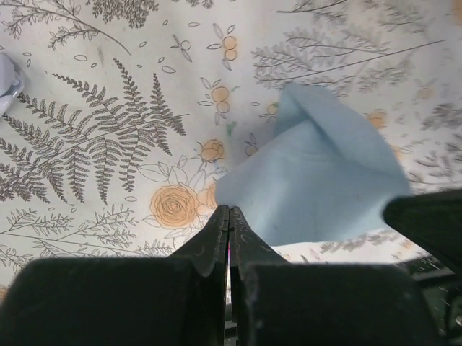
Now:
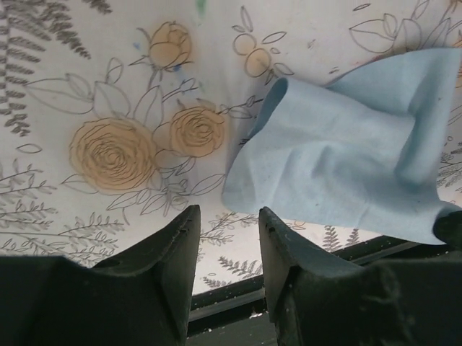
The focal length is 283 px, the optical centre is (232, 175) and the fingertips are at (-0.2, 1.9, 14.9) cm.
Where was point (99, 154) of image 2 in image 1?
[166, 204]
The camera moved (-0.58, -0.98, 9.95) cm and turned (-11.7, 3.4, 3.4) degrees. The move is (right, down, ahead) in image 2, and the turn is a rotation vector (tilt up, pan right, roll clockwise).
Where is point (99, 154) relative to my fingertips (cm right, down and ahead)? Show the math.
Match in image 1: (166, 204)
Lens distortion: small
With the camera's turn undone = (166, 204) rotated by (11.7, -3.4, -3.4) degrees = (148, 150)
Parallax in x = 148 − 99 = 49 px
Pixels from centre = 148 − 232 = -84 px
Depth = (focal length × move right − pixels from centre × move ahead) / parallax = (283 × (-0.58) − (-84) × 9.95) / 49 = (-164.14 − (-835.8)) / 49 = 671.66 / 49 = 13.7 cm
Right of the camera = (x − centre x) × depth / focal length = (99 − 232) × 13.7 / 283 = -6.4 cm
Down from the camera = (y − centre y) × depth / focal length = (154 − 175) × 13.7 / 283 = -1.0 cm
From the fingertips = (right, down, depth) − fingertips = (-6.4, -1.0, 13.7) − (-0.2, 1.9, 14.9) = (-6.2, -2.9, -1.2) cm
Between the fingers? no
